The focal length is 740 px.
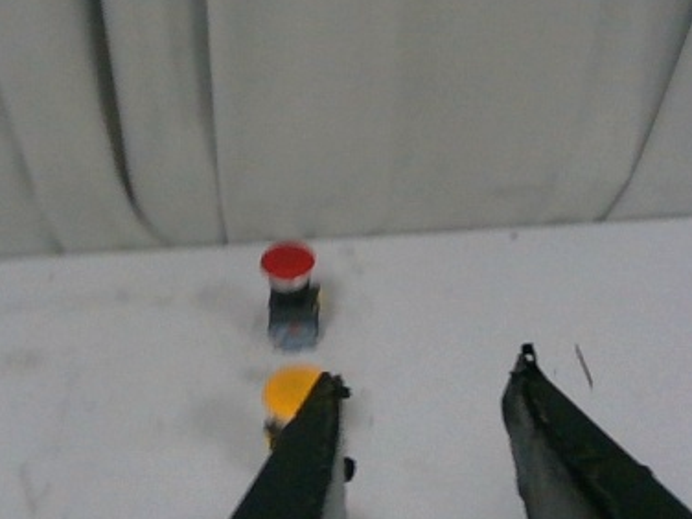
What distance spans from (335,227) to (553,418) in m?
0.553

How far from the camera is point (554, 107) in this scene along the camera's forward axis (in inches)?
21.96

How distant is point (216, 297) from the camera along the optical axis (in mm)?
599

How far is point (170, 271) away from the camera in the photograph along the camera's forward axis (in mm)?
626

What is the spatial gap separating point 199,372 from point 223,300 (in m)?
0.077

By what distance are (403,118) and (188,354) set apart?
0.240m

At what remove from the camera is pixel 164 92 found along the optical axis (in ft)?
1.709

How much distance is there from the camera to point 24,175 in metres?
0.570

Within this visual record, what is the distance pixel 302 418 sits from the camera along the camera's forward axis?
0.090m

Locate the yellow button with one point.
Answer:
(289, 394)

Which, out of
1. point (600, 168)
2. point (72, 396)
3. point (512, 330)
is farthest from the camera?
point (600, 168)

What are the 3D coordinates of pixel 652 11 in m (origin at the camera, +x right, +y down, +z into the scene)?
(0.219, -0.177, 0.515)

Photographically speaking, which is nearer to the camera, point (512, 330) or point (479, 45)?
point (479, 45)

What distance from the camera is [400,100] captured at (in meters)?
0.543

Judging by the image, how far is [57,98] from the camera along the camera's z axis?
0.512m

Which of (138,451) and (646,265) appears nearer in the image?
(138,451)

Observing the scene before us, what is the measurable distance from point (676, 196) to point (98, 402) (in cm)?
49.7

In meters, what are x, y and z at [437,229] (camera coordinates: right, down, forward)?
(0.079, -0.027, 0.644)
